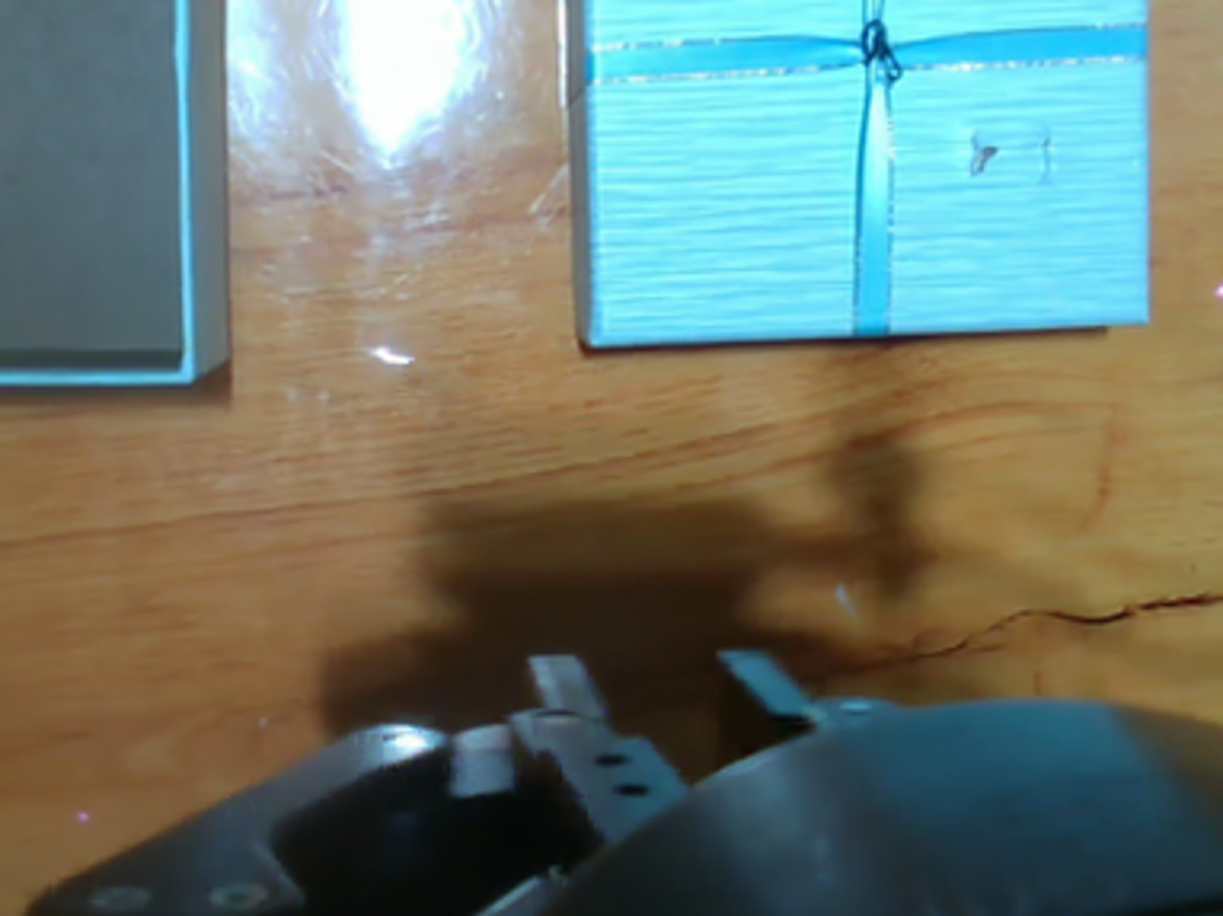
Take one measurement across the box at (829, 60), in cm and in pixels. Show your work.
Physical size: about 15.4 cm
Endpoints: (567, 63), (1145, 58)
Apparent size = sqrt((1145 - 567)^2 + (63 - 58)^2) = 578 px
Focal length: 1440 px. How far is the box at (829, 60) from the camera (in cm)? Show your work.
Depth = focal length * physical size / apparent size = 1440 * 15.4 / 578 = 38.4 cm
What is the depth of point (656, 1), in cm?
39.0
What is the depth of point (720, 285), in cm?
39.7
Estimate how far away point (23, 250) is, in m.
0.426
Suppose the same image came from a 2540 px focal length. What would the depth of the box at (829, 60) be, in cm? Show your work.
Depth = focal length * physical size / apparent size = 2540 * 15.4 / 578 = 67.7 cm
